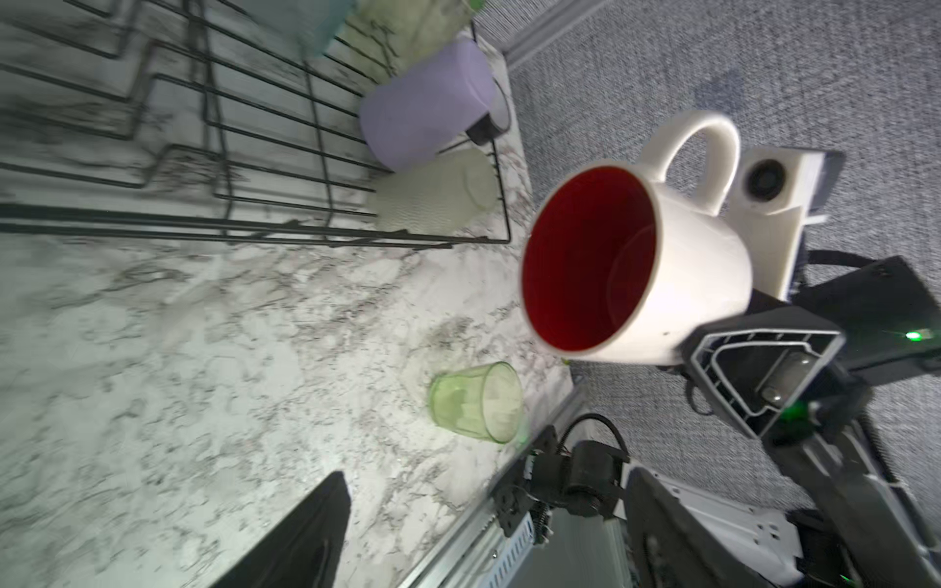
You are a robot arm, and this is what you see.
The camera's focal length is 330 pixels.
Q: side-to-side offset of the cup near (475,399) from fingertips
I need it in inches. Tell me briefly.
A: 0.2 inches left, more or less.
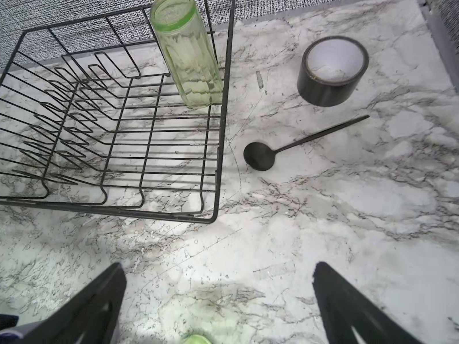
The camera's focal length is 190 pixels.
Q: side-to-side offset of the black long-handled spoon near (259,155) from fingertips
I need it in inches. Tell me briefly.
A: 2.5 inches right, more or less.
